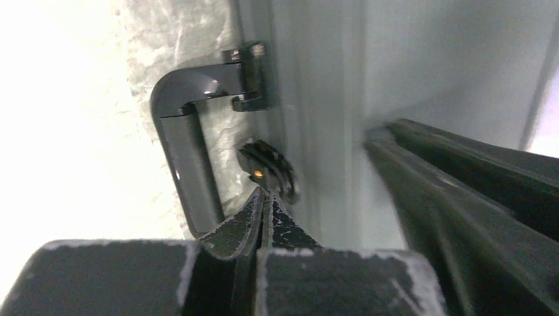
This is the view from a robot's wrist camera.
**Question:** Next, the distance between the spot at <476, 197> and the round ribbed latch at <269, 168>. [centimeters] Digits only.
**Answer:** 10.6

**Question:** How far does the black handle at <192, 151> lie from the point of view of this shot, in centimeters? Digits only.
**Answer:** 17.6

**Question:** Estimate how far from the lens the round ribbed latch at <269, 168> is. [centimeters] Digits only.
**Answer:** 17.2

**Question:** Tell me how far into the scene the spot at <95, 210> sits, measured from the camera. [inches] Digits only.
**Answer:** 7.1

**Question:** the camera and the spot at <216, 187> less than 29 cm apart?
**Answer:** yes

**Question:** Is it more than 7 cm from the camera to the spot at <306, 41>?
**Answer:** yes

